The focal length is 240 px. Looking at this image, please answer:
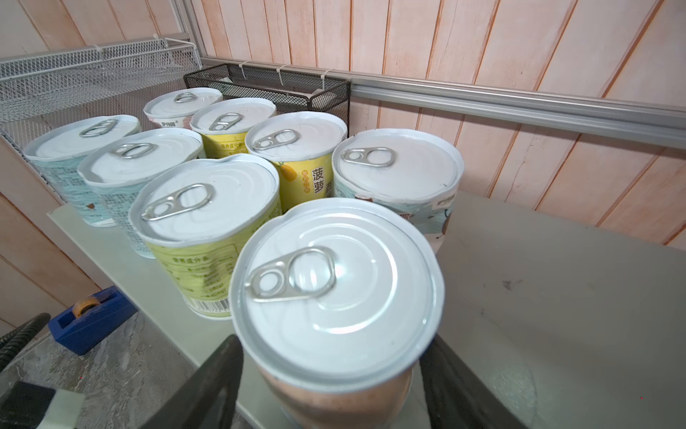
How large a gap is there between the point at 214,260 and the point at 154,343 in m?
0.521

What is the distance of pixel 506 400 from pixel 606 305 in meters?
0.087

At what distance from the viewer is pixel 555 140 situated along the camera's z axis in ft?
1.081

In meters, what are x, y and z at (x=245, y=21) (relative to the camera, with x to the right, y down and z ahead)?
(-0.171, -0.376, 0.513)

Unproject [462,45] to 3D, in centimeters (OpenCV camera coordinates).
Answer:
(19.3, -21.6, 33.7)

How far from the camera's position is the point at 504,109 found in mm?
315

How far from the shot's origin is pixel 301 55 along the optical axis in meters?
0.483

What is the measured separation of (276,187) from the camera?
0.129m

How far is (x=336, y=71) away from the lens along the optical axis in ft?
1.434

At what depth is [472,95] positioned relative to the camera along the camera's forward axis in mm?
324

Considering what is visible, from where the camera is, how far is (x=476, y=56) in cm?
33.4

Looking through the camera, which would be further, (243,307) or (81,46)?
(81,46)

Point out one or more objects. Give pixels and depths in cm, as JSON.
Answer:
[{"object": "yellow-green can", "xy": [208, 231], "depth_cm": 10.9}, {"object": "orange can", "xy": [334, 296], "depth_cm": 8.0}]

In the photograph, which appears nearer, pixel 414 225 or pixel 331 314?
pixel 331 314

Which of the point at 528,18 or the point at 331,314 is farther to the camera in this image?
the point at 528,18

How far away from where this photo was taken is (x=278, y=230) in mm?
104

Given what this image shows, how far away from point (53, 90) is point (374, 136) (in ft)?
1.737

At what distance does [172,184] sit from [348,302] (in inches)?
4.75
